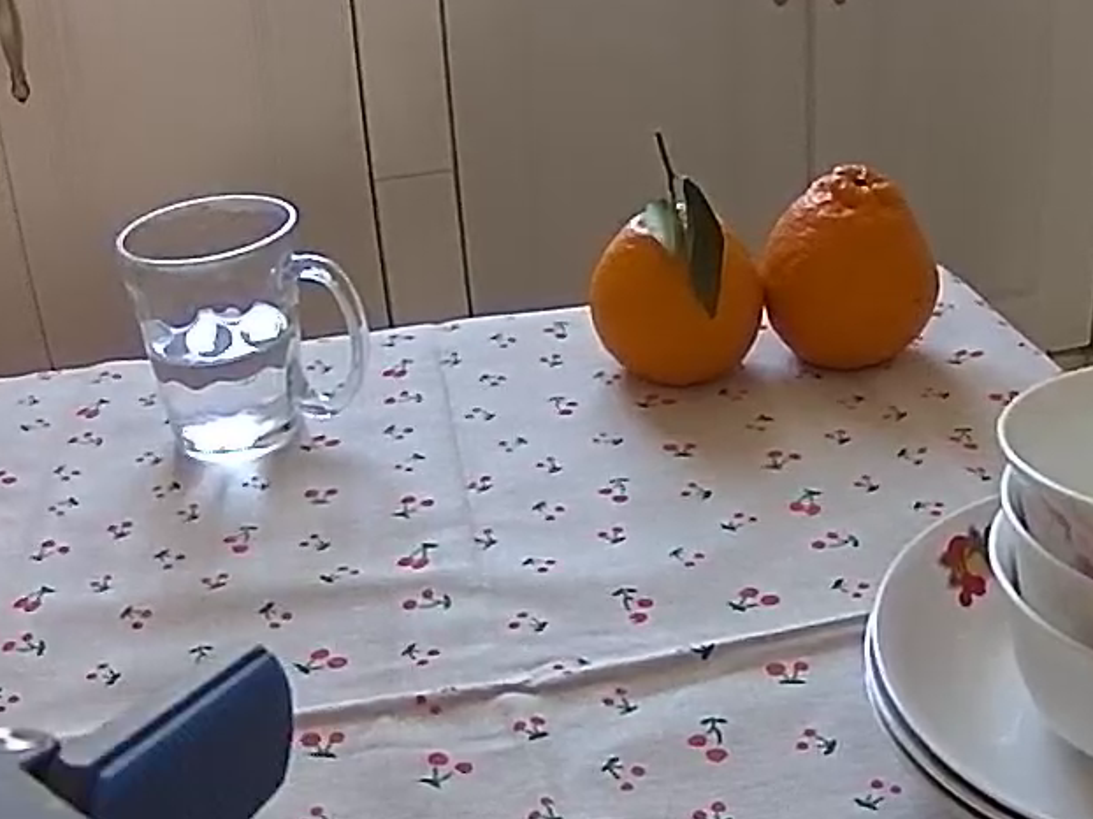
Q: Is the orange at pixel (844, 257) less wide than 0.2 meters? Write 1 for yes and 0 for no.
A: 1
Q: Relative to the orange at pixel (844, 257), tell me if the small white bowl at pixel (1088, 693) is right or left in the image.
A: Right.
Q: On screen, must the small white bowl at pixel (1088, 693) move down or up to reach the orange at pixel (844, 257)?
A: Up.
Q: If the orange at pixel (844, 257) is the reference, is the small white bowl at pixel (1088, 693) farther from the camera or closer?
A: Closer.
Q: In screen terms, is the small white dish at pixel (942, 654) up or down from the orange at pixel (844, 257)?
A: Down.
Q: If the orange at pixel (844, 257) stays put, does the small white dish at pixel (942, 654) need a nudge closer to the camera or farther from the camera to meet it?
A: Farther.
